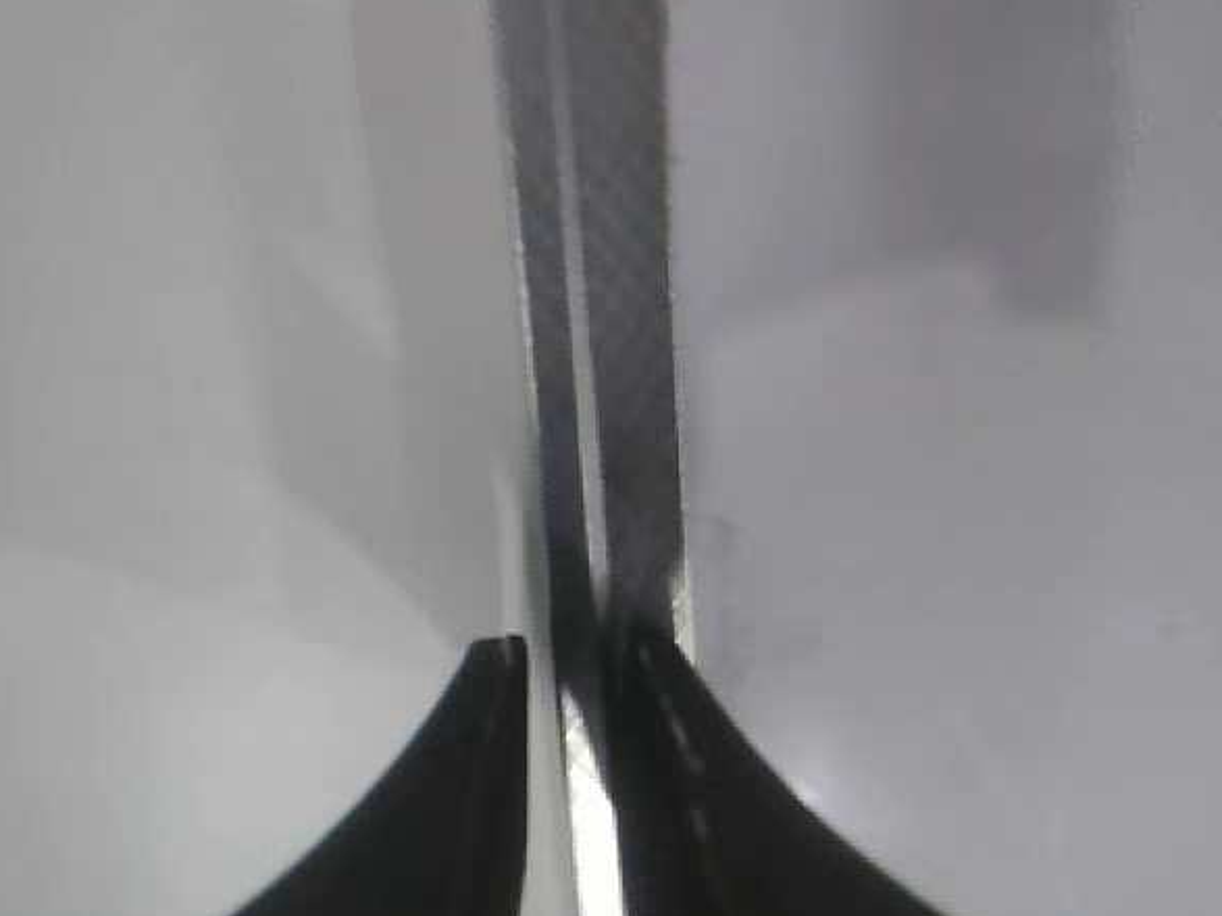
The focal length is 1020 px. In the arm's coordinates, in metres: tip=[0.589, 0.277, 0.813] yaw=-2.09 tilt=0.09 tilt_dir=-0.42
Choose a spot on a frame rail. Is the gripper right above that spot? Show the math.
Frame rail: pixel (608, 290)
Spot straight below the gripper: (578, 660)
Offset right in the image: about 0.002 m
Offset up in the image: about 0.052 m
Image right, in the arm's axes = (cos(yaw), sin(yaw)) = (cos(-2.09), sin(-2.09)) = (-0.496, -0.868)
Image up, in the arm's axes = (-sin(yaw), cos(yaw)) = (0.868, -0.496)
Move = offset right * image right + offset up * image up = 0.002 * (-0.496, -0.868) + 0.052 * (0.868, -0.496) = (0.044, -0.028) m
New position = tip + move = (0.589, 0.277) + (0.044, -0.028) = (0.633, 0.249) m
Distance to move = sqrt(0.044^2 + (-0.028)^2) = 0.052 m
Lined up (within 0.02 m)? 0.052 >= 0.02, so no
